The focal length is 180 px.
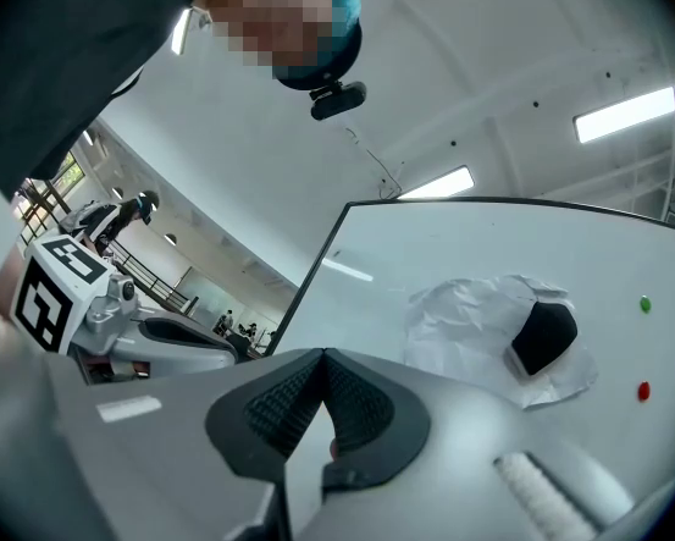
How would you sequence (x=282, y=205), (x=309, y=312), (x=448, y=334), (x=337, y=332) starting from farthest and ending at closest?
(x=282, y=205) > (x=309, y=312) > (x=337, y=332) > (x=448, y=334)

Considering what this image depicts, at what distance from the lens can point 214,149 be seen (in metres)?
2.119

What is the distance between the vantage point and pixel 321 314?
0.362m

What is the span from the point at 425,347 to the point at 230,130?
329.0 cm

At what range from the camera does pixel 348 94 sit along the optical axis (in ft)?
1.057

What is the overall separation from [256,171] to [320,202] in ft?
3.839

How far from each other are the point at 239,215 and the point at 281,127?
5.150 feet

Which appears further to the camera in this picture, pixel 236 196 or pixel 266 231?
pixel 266 231

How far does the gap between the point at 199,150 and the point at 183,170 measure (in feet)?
1.281

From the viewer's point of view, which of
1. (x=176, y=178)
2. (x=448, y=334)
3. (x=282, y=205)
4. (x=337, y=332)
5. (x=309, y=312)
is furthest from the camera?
(x=282, y=205)

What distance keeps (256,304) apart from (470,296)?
5.749 m

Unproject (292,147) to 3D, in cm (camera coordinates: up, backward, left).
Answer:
(177.0, -227.5, 63.2)

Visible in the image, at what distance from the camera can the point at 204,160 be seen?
2146 millimetres

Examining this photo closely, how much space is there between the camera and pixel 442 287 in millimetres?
276

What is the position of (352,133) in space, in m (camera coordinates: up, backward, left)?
(1.339, -1.547, -0.162)

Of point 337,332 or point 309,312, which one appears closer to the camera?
point 337,332

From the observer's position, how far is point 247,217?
9.478 feet

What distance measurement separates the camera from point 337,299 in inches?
14.60

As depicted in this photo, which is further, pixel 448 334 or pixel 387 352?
pixel 387 352

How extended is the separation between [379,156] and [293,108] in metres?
1.278

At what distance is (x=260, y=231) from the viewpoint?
3109mm

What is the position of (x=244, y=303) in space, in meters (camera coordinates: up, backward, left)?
(-1.033, -5.192, 2.804)

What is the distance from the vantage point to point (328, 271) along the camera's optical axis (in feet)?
1.401
